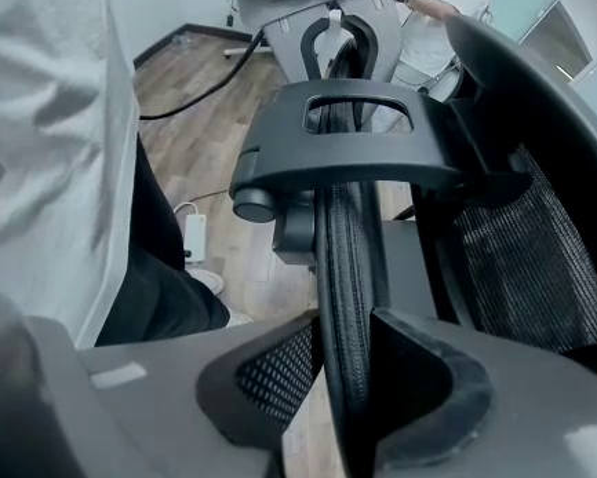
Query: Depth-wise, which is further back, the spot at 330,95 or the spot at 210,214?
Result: the spot at 210,214
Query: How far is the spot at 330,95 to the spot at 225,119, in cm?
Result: 152.6 centimeters
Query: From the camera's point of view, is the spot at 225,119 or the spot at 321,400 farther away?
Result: the spot at 225,119
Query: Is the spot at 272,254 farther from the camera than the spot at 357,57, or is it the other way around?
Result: the spot at 272,254
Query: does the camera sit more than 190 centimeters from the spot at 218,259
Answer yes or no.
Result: no
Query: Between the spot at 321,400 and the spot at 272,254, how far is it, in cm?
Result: 73.5 centimeters
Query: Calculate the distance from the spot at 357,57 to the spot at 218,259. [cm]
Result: 100.9 centimeters
